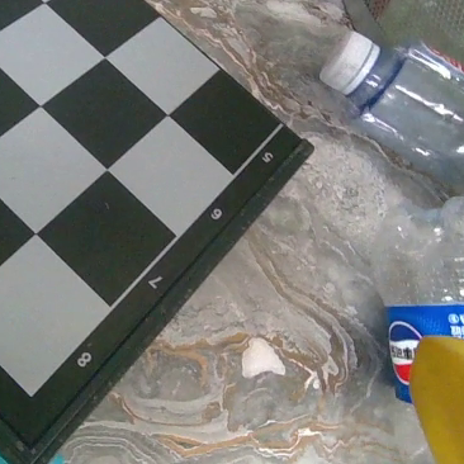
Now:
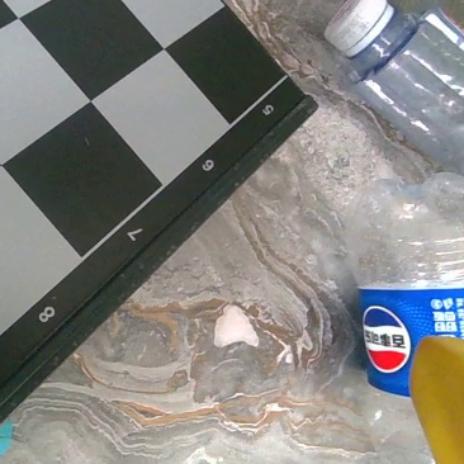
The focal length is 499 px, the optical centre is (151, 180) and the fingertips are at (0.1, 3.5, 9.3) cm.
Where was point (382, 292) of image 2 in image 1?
[404, 309]
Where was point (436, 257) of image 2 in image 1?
[455, 275]
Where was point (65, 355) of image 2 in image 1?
[103, 394]
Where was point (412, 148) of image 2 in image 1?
[420, 172]
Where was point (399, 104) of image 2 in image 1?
[398, 133]
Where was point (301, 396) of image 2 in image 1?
[331, 419]
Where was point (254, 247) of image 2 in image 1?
[272, 282]
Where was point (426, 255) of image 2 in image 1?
[445, 273]
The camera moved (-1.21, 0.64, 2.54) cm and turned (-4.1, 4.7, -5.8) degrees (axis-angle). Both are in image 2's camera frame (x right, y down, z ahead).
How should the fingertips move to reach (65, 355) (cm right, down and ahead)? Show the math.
Match in image 1: (103, 394)
Lens distortion: small
Corrected for the turn = (103, 394) rotated by (4.1, -4.7, 5.8) degrees = (44, 348)
Shift in x = 44 - 65 = -21 px
Pixels from centre = 44 - 151 = -107 px
Depth = (focal length * move right - pixels from centre * move ahead) / shift = (499 * (-1.21) - (-107) * 2.54) / (-21) = (-603.79 - (-271.78)) / (-21) = -332.01 / (-21) = 15.8 cm
Right of the camera = (x - centre x) * depth / focal length = (65 - 151) * 15.8 / 499 = -2.7 cm
Down from the camera = (y - centre y) * depth / focal length = (355 - 180) * 15.8 / 499 = 5.5 cm
Offset = (right, down, depth) - fingertips = (-2.7, 5.5, 15.8) - (0.1, 3.5, 9.3) = (-2.8, 2.0, 6.5) cm
Between the fingers? no
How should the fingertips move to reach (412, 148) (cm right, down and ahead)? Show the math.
Match in image 1: (420, 172)
Lens distortion: small
Corrected for the turn = (420, 172) rotated by (4.1, -4.7, 5.8) degrees = (371, 161)
Shift in x = 371 - 412 = -41 px
Pixels from centre = 371 - 151 = 220 px
Depth = (focal length * move right - pixels from centre * move ahead) / shift = (499 * (-1.21) - 220 * 2.54) / (-41) = (-603.79 - 558.8) / (-41) = -1162.59 / (-41) = 28.4 cm
Right of the camera = (x - centre x) * depth / focal length = (412 - 151) * 28.4 / 499 = 14.9 cm
Down from the camera = (y - centre y) * depth / focal length = (148 - 180) * 28.4 / 499 = -1.8 cm
Offset = (right, down, depth) - fingertips = (14.9, -1.8, 28.4) - (0.1, 3.5, 9.3) = (14.8, -5.3, 19.1) cm
Between the fingers? no
